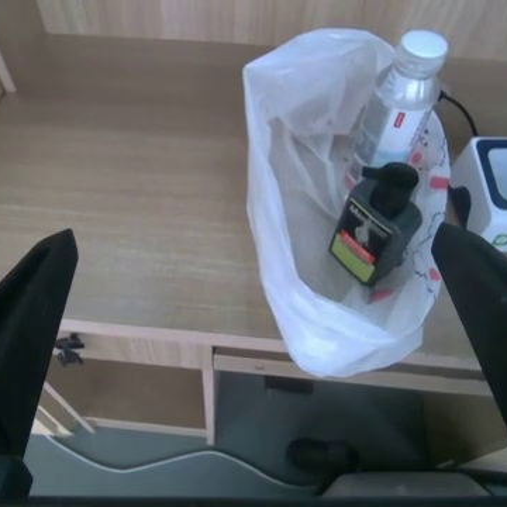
[request] Turning the camera which way, right or left, would fail to move the bag at pixel [348, 323] toward the centre of the frame?
[reply] left
[request] Pushing the black cap at pixel [396, 178] rightward: does that bring it nearer the image centre?
[reply] no
